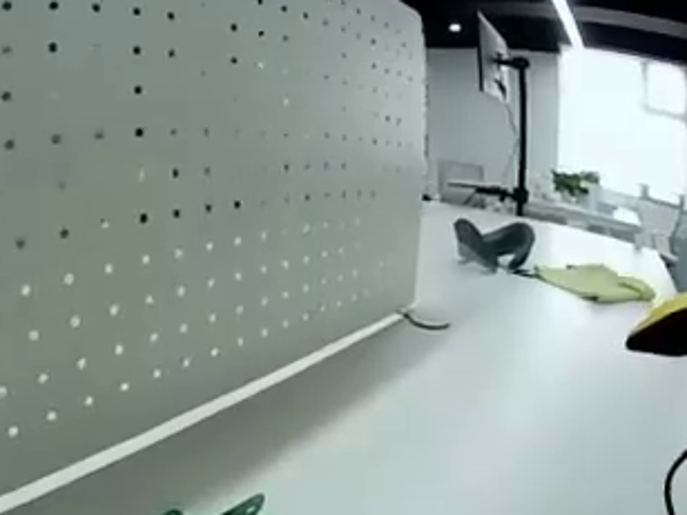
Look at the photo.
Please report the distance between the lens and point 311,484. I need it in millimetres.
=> 258mm.
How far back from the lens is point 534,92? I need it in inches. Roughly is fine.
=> 199in.
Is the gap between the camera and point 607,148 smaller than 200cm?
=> No.
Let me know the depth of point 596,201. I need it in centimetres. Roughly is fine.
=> 343cm.
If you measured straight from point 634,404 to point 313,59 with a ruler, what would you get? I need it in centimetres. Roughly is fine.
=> 42cm.
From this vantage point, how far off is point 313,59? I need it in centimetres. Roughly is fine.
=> 36cm.
